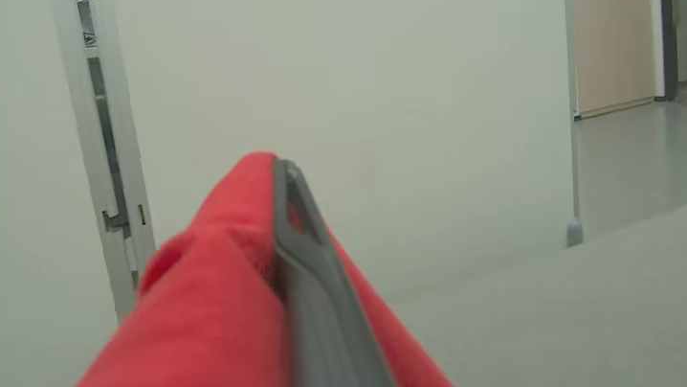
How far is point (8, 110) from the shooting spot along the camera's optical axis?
0.60 meters

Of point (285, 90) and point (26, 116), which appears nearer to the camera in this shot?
point (26, 116)

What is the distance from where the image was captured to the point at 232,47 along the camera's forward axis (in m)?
0.74

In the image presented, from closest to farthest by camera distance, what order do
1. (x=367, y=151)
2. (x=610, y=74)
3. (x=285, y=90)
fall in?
(x=285, y=90) < (x=367, y=151) < (x=610, y=74)

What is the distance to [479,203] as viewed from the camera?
104.3 centimetres

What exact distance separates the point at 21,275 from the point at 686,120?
11.353ft

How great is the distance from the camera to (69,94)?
0.64 m

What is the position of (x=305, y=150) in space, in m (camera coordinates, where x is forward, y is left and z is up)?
(0.834, 0.067, 0.075)

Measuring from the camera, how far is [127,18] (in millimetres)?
650

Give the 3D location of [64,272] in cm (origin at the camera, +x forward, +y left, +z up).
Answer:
(68.1, 43.0, -12.8)

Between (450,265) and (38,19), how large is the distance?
0.88 m

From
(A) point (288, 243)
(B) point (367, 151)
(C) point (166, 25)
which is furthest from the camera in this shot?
(B) point (367, 151)

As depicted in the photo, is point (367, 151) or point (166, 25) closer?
point (166, 25)

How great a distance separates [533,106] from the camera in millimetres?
1064

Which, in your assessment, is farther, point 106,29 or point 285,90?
point 285,90

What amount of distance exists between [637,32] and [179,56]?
11.302 feet

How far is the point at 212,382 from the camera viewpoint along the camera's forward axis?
0.202ft

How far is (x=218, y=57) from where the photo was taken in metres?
0.73

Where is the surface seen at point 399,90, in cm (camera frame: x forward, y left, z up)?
(90.2, -10.4, 19.4)

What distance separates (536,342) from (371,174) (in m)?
0.43

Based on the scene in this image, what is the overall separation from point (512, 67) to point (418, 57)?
0.23 m

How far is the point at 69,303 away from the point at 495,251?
83.8cm

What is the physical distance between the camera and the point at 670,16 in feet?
10.76
